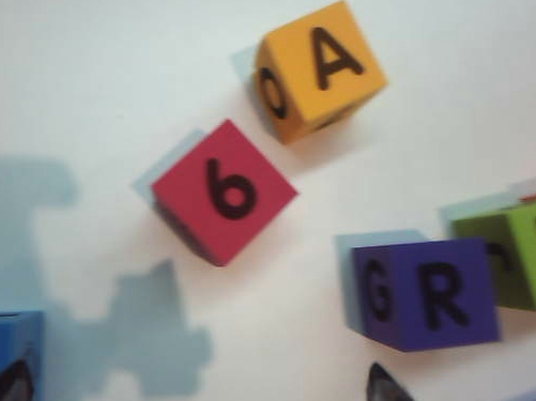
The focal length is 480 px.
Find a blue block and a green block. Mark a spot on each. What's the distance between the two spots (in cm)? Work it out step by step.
Blue block: at (426, 292), depth ≈ 23.3 cm
Green block: at (531, 237), depth ≈ 24.6 cm
Difference in the image plane ≈ 6.3 cm
Depth difference = 24.6 - 23.3 = 1.3 cm
Distance = √(difference in the image plane² + depth difference²) = √(6.3² + 1.3²) = 6.4 cm
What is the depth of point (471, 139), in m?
0.306
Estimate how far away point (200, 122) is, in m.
0.282
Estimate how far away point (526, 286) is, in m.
0.245
